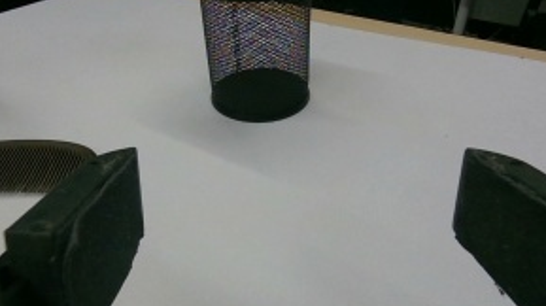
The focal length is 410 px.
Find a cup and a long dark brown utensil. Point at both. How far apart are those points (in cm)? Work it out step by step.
Cup: at (254, 55), depth ≈ 28.9 cm
Long dark brown utensil: at (0, 167), depth ≈ 27.7 cm
Offset in the image plane ≈ 18.9 cm
Depth offset = 28.9 − 27.7 = 1.2 cm
Total distance = √(offset in the image plane² + depth offset²) = √(18.9² + 1.2²) = 18.9 cm
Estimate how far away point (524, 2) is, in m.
1.388
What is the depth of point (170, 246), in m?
0.227
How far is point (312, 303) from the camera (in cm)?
19.7
